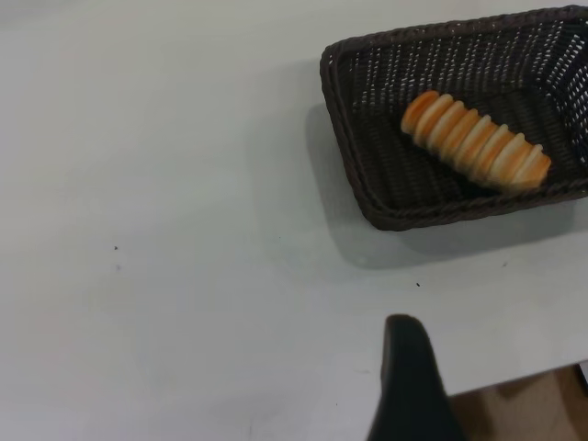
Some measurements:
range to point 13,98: 0.613 m.
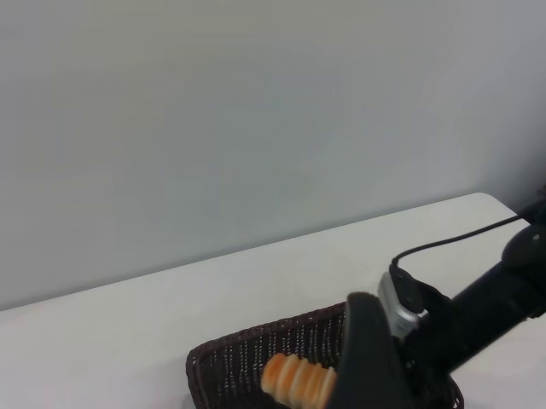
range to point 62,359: 0.739 m.
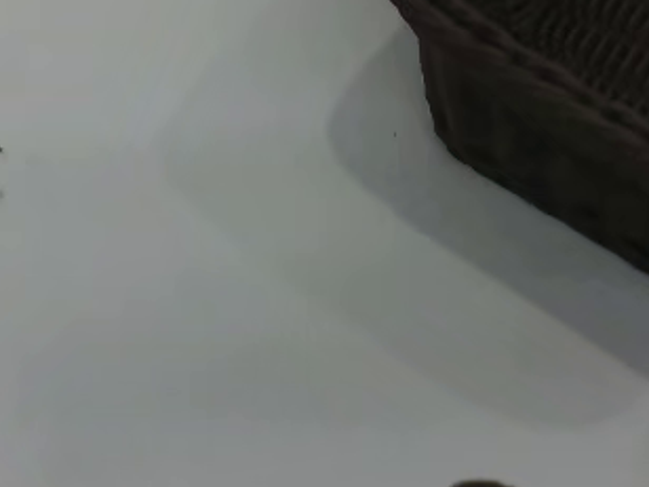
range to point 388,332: 0.469 m.
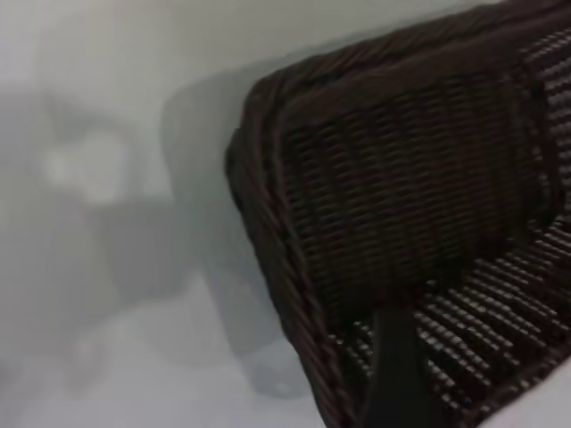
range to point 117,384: 0.306 m.
